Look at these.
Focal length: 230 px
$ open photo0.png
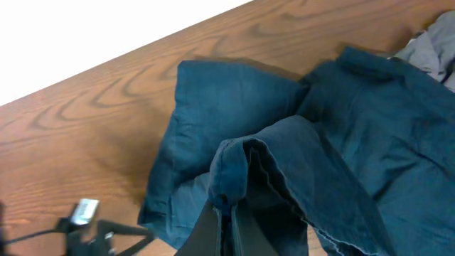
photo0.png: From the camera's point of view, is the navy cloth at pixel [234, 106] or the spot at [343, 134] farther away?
the navy cloth at pixel [234, 106]
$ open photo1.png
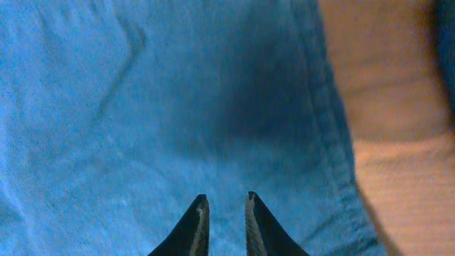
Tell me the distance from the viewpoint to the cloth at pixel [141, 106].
about 6.8 in
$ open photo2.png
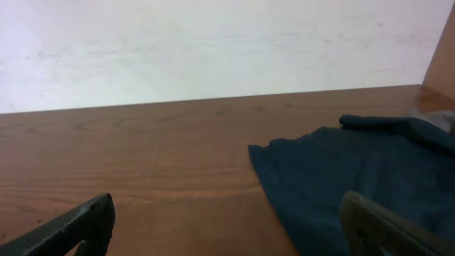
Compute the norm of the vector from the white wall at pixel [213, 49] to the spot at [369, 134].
about 14.5 in
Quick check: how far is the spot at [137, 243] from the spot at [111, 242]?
about 1.2 in
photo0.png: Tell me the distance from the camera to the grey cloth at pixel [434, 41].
about 14.4 in
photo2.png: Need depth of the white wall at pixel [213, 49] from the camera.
about 21.3 in
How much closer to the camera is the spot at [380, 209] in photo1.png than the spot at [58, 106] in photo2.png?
18.2 in
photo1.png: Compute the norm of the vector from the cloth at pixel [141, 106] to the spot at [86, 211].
about 3.8 in
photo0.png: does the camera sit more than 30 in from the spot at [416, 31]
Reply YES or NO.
NO
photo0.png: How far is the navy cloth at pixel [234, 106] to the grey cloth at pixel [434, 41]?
about 13.5 in
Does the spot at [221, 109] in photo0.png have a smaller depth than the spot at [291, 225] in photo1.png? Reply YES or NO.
NO
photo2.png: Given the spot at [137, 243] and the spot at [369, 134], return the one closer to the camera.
the spot at [137, 243]
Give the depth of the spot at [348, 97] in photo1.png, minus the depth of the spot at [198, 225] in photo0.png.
3.1 in
